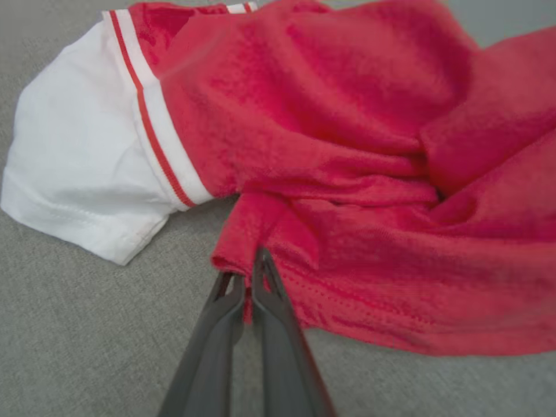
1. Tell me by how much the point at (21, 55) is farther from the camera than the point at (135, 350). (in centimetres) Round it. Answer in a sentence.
The point at (21, 55) is farther from the camera than the point at (135, 350) by 6 centimetres.
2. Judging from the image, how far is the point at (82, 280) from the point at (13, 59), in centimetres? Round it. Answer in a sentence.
The distance from the point at (82, 280) to the point at (13, 59) is 17 centimetres.
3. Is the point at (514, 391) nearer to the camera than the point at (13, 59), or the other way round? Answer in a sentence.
Of the point at (13, 59) and the point at (514, 391), nearest the camera position is the point at (514, 391).
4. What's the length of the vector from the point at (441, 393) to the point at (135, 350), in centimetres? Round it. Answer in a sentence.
The distance of the point at (441, 393) from the point at (135, 350) is about 12 centimetres.
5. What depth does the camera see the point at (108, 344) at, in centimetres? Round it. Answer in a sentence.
The z-distance from the camera to the point at (108, 344) is 11 centimetres.
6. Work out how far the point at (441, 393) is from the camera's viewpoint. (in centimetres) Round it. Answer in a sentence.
The image puts the point at (441, 393) at a depth of 11 centimetres.
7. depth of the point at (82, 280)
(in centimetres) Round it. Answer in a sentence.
The camera is separated from the point at (82, 280) by 12 centimetres.
